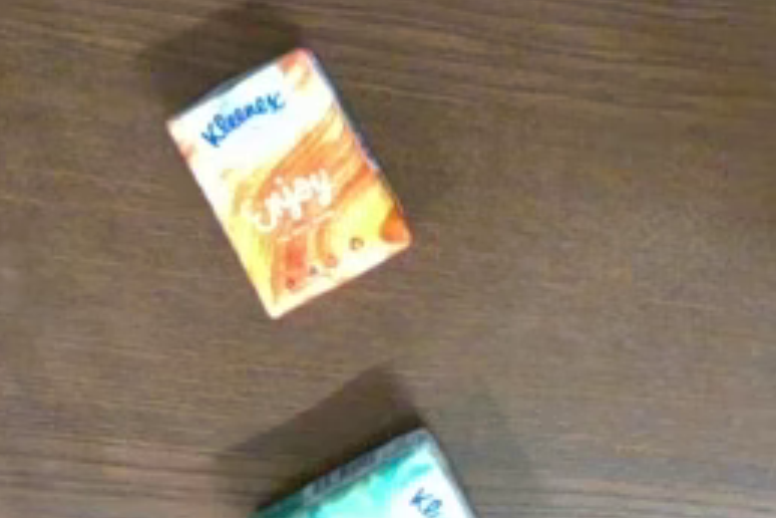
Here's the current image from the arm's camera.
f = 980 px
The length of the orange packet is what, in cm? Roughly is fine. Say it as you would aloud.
eight centimetres
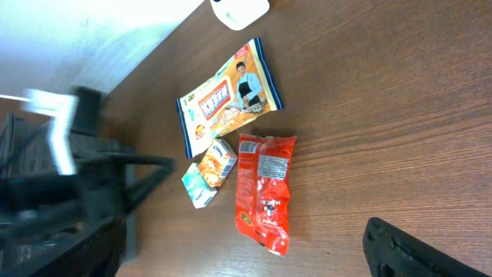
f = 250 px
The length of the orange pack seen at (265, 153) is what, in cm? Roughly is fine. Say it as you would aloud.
sixteen centimetres
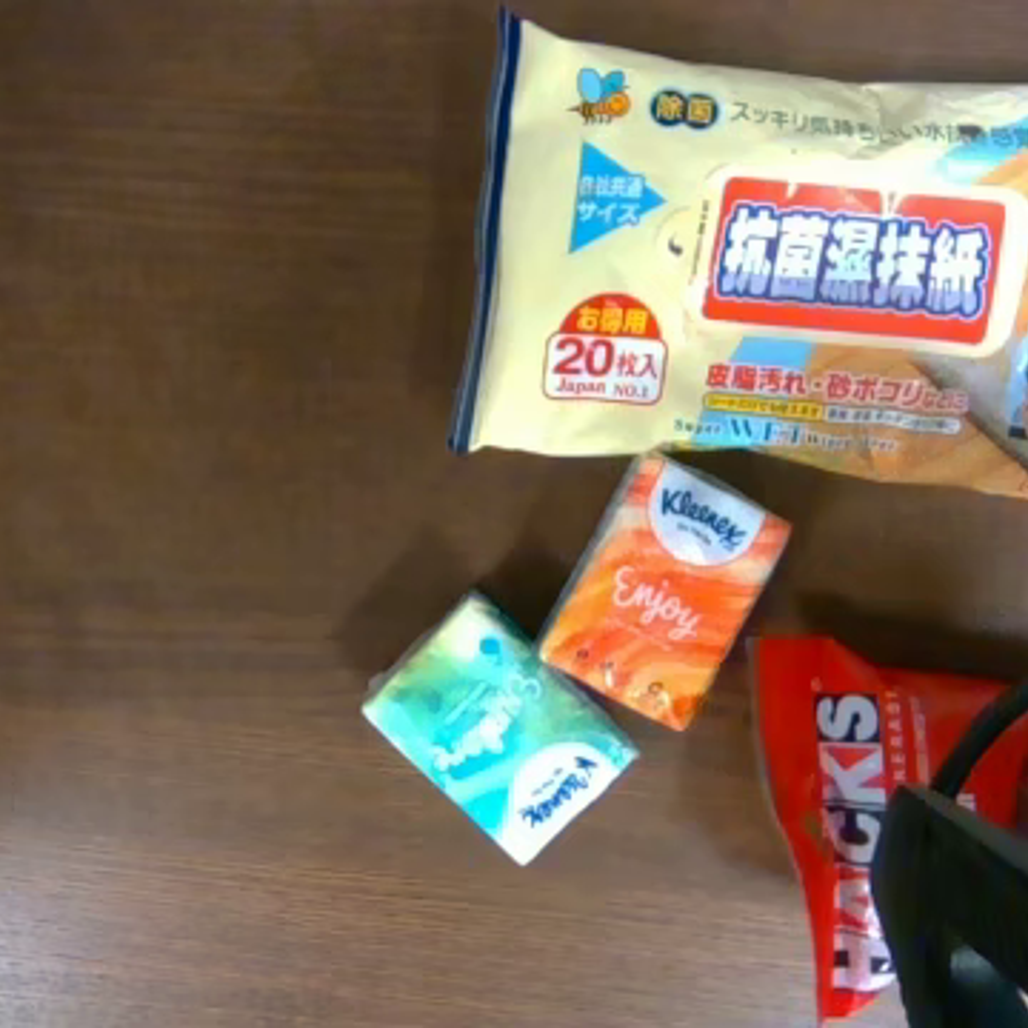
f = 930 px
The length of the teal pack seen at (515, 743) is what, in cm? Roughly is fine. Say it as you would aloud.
seven centimetres
